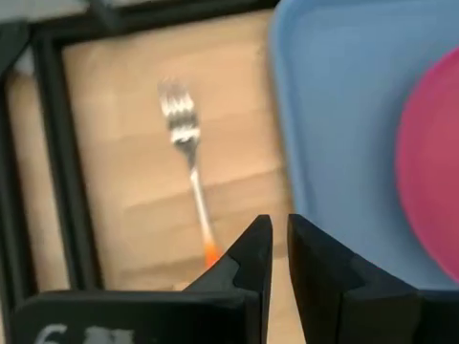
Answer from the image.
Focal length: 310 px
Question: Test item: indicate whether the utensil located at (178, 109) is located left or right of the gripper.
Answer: left

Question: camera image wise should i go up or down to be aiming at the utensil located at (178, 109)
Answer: up

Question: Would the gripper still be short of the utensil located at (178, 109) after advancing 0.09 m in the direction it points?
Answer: yes

